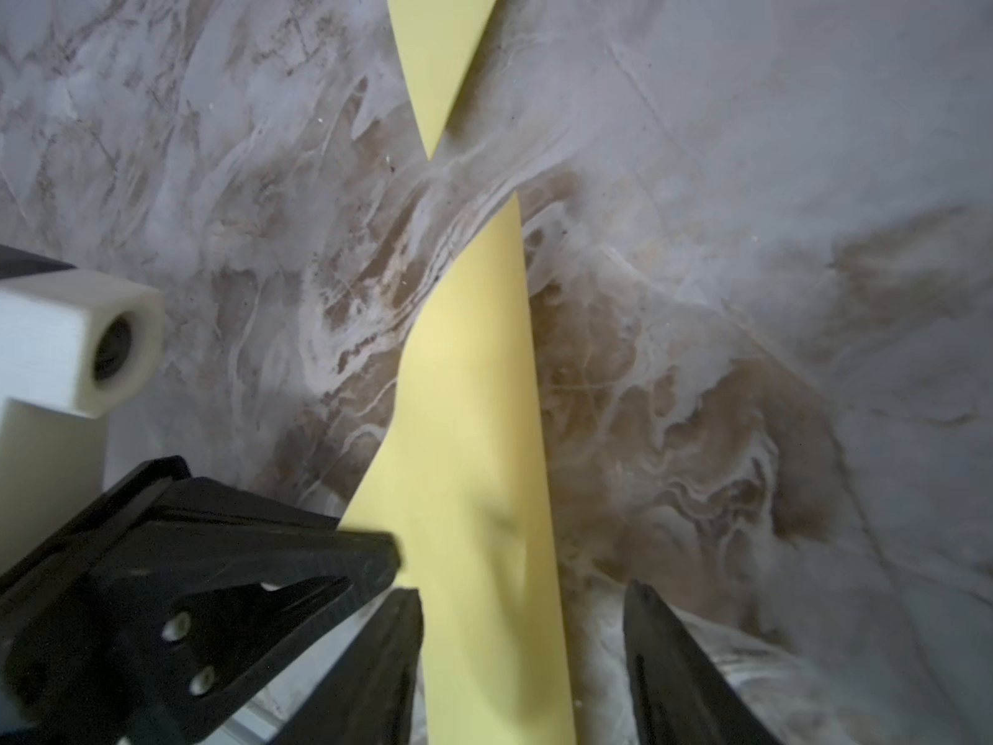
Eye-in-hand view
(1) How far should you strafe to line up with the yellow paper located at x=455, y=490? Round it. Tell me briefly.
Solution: Looks like 1 inch left.
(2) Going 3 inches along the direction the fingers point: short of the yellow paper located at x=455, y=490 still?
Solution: no
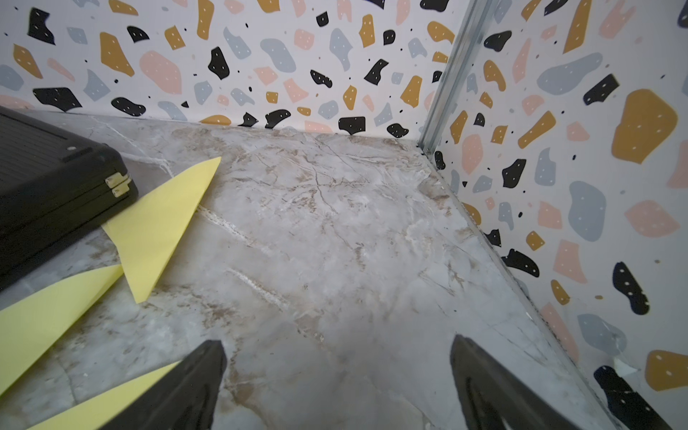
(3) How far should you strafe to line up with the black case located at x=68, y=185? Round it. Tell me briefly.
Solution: Looks like 9 inches left.
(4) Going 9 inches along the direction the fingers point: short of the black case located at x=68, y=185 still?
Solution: no
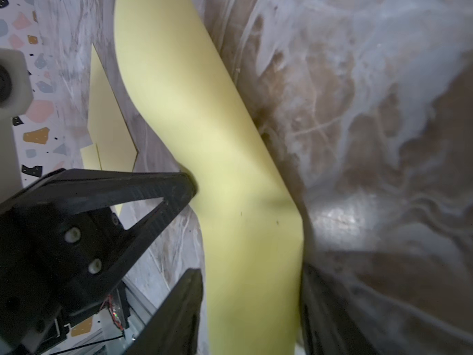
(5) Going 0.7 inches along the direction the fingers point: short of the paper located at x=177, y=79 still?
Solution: yes
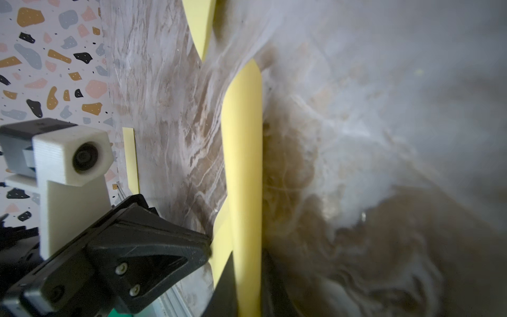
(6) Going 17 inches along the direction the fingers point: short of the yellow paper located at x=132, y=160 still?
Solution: no
